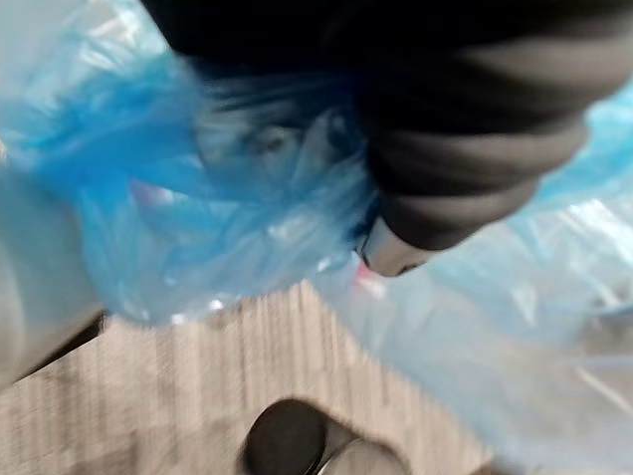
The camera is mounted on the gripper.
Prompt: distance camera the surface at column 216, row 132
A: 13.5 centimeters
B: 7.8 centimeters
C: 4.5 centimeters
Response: B

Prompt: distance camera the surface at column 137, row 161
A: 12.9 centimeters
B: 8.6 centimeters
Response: B

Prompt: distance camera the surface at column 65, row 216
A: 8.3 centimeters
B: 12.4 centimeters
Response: B

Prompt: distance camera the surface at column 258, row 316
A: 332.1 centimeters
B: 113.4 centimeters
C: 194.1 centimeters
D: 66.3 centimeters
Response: D

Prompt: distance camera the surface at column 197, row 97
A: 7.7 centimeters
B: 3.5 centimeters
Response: A

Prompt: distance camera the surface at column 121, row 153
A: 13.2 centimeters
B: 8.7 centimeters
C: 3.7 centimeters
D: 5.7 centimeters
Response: B

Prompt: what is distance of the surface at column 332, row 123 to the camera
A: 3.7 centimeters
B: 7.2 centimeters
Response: B

